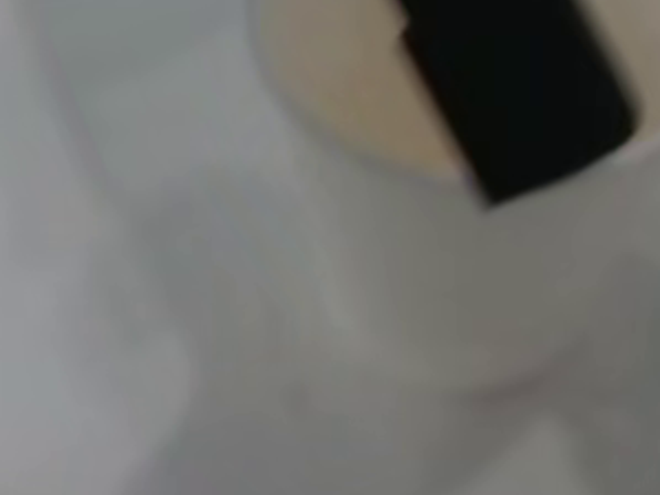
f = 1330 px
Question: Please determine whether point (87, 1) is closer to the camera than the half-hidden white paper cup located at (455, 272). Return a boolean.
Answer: False

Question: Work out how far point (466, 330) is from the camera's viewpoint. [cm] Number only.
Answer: 24.4

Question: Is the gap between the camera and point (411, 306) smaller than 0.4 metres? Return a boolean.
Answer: True

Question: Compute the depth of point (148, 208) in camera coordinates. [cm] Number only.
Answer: 29.0

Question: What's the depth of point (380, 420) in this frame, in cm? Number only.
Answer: 26.2

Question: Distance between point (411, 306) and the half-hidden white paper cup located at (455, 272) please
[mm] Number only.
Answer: 17

